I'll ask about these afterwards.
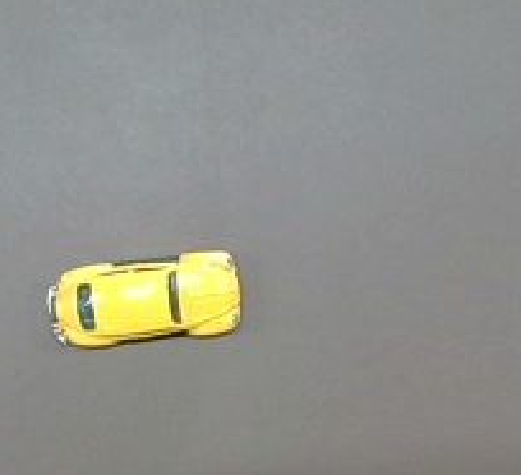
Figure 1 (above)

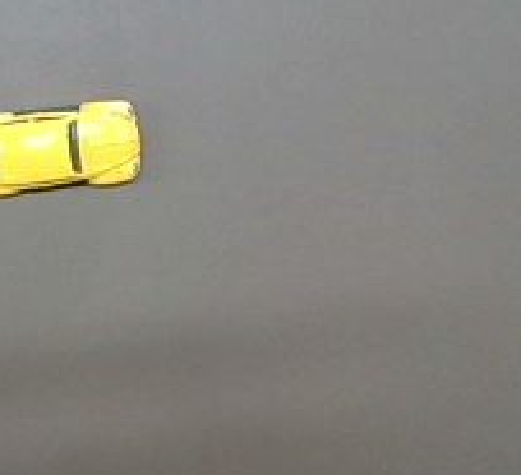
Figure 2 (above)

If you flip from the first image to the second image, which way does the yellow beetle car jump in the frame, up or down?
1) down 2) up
2

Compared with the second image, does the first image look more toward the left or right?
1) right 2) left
2

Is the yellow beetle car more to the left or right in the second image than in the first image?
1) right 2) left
2

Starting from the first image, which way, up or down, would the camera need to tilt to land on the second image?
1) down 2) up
1

